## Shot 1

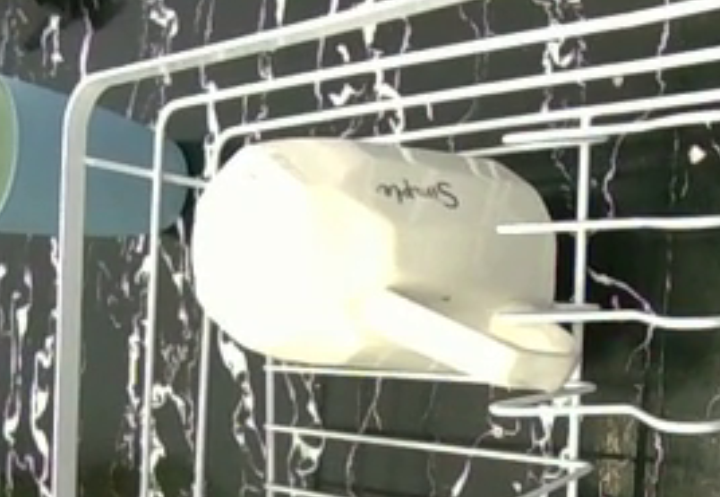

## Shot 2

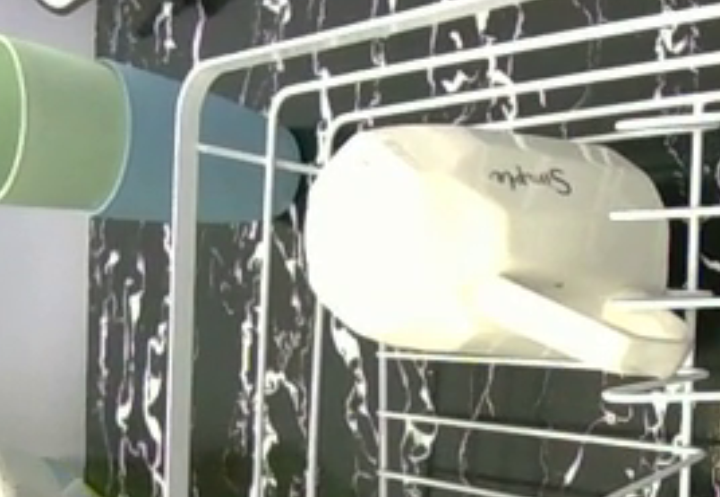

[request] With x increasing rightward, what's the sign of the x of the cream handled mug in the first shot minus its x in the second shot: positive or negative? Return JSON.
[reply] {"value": "negative"}
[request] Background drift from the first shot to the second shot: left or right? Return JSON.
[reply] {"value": "right"}
